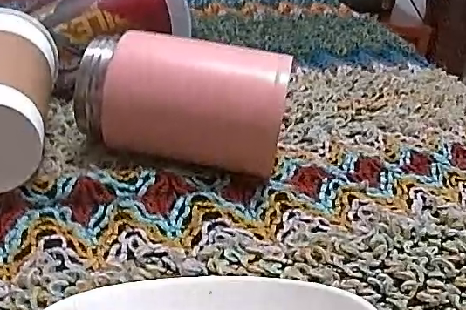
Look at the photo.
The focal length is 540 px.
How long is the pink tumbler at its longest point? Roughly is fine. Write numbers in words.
one hundred three millimetres
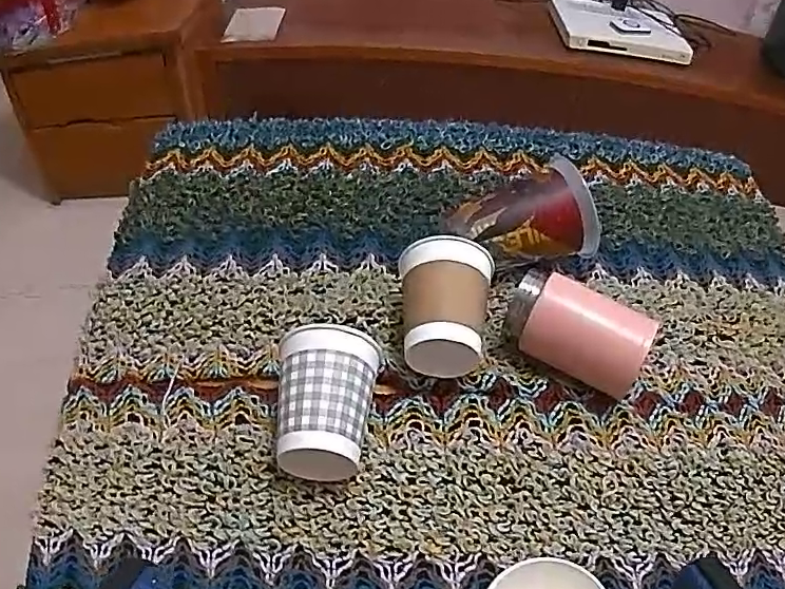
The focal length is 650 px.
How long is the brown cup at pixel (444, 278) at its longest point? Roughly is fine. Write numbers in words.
one hundred one millimetres
